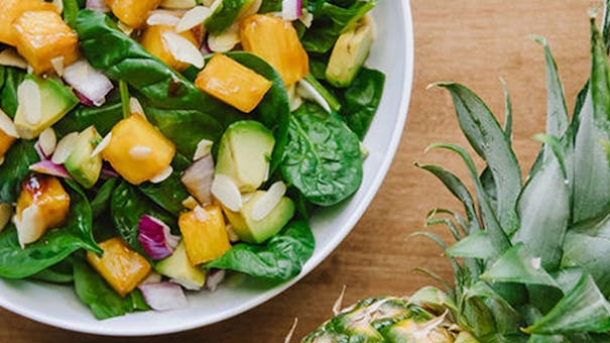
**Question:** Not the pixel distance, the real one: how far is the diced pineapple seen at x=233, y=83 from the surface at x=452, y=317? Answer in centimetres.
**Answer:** 11.6 cm.

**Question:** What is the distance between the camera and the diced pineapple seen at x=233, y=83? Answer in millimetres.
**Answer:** 554 mm.

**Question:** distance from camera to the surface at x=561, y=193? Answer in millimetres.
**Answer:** 471 mm.

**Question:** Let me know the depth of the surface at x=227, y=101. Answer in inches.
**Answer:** 21.9 in.

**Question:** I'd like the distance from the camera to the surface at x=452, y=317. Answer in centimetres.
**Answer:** 52.2 cm.

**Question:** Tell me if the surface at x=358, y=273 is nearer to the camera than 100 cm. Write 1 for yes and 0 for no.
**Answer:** 1

